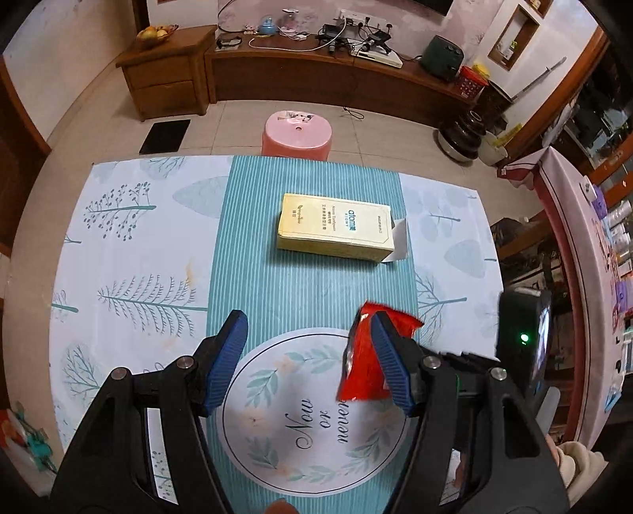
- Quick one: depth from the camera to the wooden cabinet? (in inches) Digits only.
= 36.2
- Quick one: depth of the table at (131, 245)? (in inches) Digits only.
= 9.5
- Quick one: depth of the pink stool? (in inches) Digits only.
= 34.5
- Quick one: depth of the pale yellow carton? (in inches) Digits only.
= 9.5
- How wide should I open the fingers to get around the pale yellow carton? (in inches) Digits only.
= 2.4
